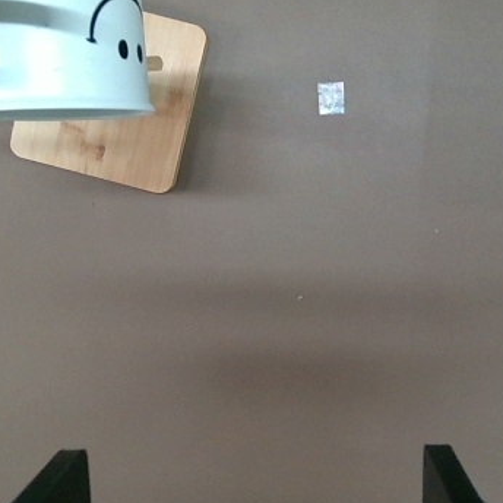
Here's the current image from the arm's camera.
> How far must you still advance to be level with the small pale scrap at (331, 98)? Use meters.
0.39 meters
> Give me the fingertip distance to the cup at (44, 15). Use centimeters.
21 centimeters
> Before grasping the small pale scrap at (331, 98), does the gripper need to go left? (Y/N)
N
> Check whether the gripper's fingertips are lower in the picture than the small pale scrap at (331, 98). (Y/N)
Y
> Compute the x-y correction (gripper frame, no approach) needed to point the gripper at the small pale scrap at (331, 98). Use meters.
0.04 meters right; 0.17 meters up
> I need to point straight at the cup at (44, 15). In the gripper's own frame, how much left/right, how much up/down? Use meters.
0.10 meters left; 0.16 meters up
